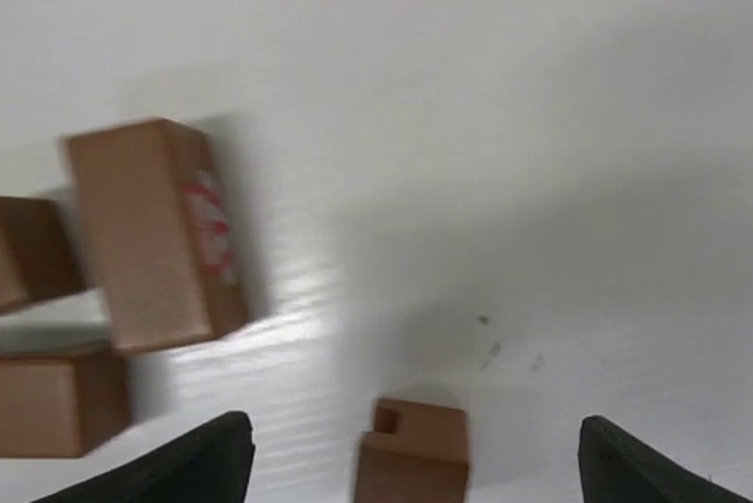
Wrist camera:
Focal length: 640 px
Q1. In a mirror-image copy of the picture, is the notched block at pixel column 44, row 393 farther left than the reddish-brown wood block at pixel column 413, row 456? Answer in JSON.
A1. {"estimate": "no"}

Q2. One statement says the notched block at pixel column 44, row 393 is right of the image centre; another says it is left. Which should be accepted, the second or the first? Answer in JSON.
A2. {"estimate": "the second"}

